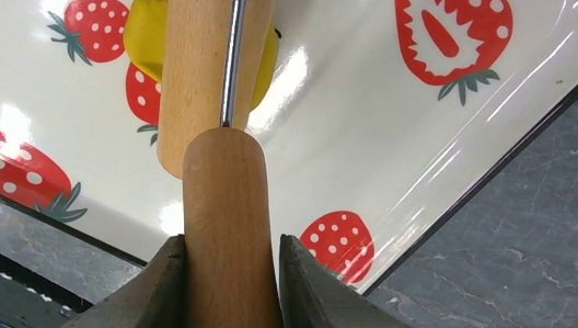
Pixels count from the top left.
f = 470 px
Is the surface at (473, 317) nearer the camera than the surface at (36, 35) is?
Answer: No
what depth is the surface at (487, 34) at
Answer in inches.
Answer: 8.6
Check whether the surface at (379, 122) lies at a greater depth than the surface at (280, 278).
Answer: Yes
Which is nearer in depth, the surface at (146, 274) or the surface at (280, 133)?
Answer: surface at (146, 274)
